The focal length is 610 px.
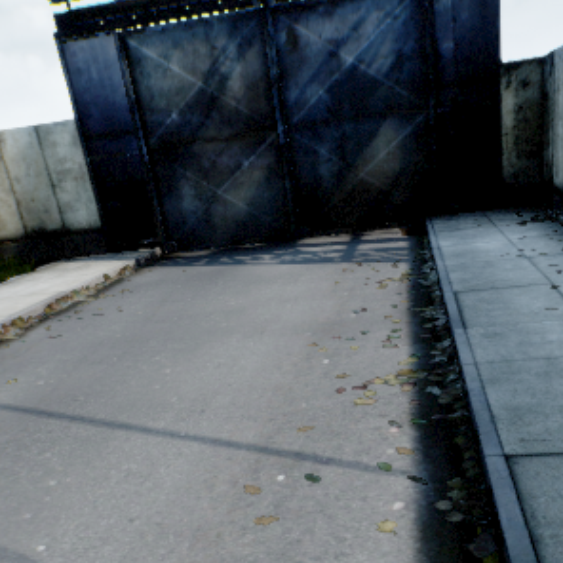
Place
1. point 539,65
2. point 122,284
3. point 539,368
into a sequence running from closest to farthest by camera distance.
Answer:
point 539,368 → point 122,284 → point 539,65

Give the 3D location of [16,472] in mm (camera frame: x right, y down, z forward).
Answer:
(-2392, 1758, 5467)

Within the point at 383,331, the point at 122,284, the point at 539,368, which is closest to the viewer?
the point at 539,368

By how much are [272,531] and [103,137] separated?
1569cm

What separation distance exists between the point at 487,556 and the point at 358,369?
3.49 m

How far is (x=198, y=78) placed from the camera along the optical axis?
17106 millimetres

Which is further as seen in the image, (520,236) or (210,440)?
(520,236)

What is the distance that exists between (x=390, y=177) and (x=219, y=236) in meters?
5.06

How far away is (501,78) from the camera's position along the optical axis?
1564 cm

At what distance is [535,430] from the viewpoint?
434cm

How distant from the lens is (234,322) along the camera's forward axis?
9572 millimetres

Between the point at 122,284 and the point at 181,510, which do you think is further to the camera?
the point at 122,284

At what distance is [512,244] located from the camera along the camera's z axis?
11.4 meters

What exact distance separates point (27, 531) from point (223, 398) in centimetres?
250

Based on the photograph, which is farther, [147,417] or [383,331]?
[383,331]

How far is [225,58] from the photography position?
1690cm

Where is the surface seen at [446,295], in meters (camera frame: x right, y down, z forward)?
(2.34, 0.25, 8.53)

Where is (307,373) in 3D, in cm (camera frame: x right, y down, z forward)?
(31, 108, 685)

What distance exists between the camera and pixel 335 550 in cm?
362

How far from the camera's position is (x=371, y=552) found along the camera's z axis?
3.54 meters

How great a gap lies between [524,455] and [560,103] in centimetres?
1181

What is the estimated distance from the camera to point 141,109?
1765 cm

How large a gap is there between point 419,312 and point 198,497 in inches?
196
